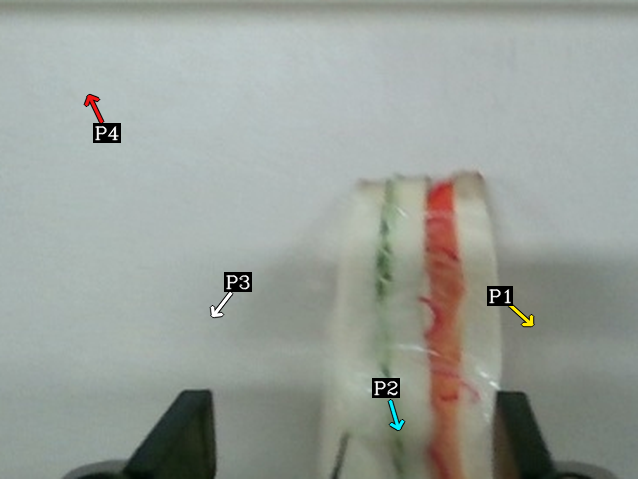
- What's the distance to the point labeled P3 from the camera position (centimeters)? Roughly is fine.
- 26 cm
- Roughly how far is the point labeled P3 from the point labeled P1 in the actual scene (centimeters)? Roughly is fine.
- 12 cm
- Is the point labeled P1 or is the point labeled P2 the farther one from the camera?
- The point labeled P1
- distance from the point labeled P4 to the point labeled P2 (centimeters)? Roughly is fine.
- 16 cm
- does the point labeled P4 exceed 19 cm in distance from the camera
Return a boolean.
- True
